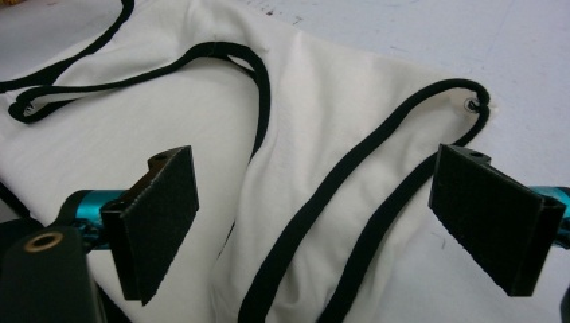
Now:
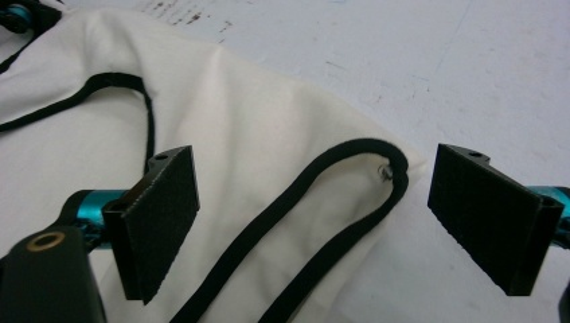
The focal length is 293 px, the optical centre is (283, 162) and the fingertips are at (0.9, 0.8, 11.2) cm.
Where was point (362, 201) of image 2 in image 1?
[449, 130]
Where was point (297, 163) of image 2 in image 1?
[385, 109]
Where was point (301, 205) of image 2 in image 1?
[395, 136]
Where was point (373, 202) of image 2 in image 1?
[458, 131]
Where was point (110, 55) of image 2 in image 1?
[214, 28]
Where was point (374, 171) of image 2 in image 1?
[461, 104]
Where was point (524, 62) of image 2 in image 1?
[563, 49]
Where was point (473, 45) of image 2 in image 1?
[517, 37]
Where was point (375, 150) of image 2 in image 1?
[463, 85]
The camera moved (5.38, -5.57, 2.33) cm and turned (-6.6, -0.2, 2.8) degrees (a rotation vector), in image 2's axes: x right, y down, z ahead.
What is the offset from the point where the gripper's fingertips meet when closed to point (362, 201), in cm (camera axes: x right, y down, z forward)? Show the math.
Match in image 1: (449, 130)
Lens distortion: small
Corrected for the turn = (449, 130) rotated by (6.6, 0.2, -2.8) degrees = (451, 87)
Disparity in y = 87 - 201 = -114 px
Pixels from centre = 87 - 162 = -75 px
Depth = (focal length * move down - pixels from centre * move ahead) / disparity = (293 * (-5.57) - (-75) * 2.33) / (-114) = (-1632.01 - (-174.75)) / (-114) = -1457.26 / (-114) = 12.8 cm
Right of the camera = (x - centre x) * depth / focal length = (362 - 283) * 12.8 / 293 = 3.5 cm
Down from the camera = (y - centre y) * depth / focal length = (201 - 162) * 12.8 / 293 = 1.7 cm
From the fingertips = (right, down, depth) - fingertips = (3.5, 1.7, 12.8) - (0.9, 0.8, 11.2) = (2.6, 0.9, 1.6) cm
Would closing now pinch that exact spot? maybe
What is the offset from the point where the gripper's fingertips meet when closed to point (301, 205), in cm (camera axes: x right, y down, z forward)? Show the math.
Match in image 1: (395, 136)
Lens distortion: small
Corrected for the turn = (395, 136) rotated by (6.6, 0.2, -2.8) degrees = (396, 96)
Disparity in y = 96 - 205 = -109 px
Pixels from centre = 96 - 162 = -66 px
Depth = (focal length * move down - pixels from centre * move ahead) / disparity = (293 * (-5.57) - (-66) * 2.33) / (-109) = (-1632.01 - (-153.78)) / (-109) = -1478.23 / (-109) = 13.6 cm
Right of the camera = (x - centre x) * depth / focal length = (301 - 283) * 13.6 / 293 = 0.8 cm
Down from the camera = (y - centre y) * depth / focal length = (205 - 162) * 13.6 / 293 = 2.0 cm
From the fingertips = (right, down, depth) - fingertips = (0.8, 2.0, 13.6) - (0.9, 0.8, 11.2) = (-0.1, 1.2, 2.4) cm
Would closing now pinch that exact spot? no
